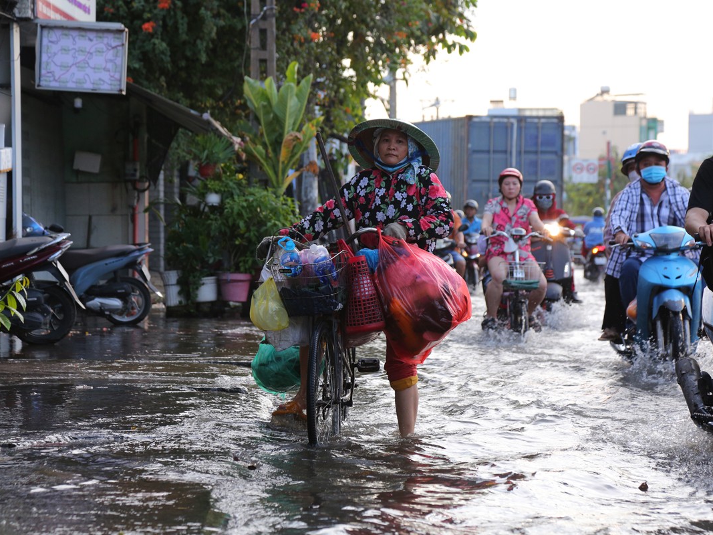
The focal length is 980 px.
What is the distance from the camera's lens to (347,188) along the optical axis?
17.7 ft

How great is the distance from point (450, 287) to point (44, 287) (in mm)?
5501

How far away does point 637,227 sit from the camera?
8.34m

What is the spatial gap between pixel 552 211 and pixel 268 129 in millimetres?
4427

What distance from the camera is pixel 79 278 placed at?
10496 mm

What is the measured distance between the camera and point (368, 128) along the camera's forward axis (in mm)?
5298

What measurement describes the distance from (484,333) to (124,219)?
702 cm

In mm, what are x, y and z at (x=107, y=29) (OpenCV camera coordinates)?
(-2754, -2625, 10780)

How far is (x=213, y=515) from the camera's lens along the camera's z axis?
3.48 metres

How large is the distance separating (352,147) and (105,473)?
89.9 inches

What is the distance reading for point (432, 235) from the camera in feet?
16.4

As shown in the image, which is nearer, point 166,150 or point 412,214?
point 412,214

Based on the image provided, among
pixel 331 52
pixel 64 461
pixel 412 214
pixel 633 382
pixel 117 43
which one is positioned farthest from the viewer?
pixel 331 52

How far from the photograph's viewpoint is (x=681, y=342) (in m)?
7.23

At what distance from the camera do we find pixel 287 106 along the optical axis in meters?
14.3

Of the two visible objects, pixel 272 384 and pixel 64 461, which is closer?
pixel 64 461

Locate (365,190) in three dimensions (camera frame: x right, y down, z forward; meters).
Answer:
(0.05, -0.42, 5.30)

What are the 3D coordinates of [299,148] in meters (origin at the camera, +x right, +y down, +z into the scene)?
(-0.85, -1.78, 14.72)

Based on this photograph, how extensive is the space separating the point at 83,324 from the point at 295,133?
4.36 m

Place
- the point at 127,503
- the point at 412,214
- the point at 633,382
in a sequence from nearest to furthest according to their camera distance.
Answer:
the point at 127,503 < the point at 412,214 < the point at 633,382

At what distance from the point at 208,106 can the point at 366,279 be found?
15.0m

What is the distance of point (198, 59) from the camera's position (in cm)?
1708

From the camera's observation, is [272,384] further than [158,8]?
No
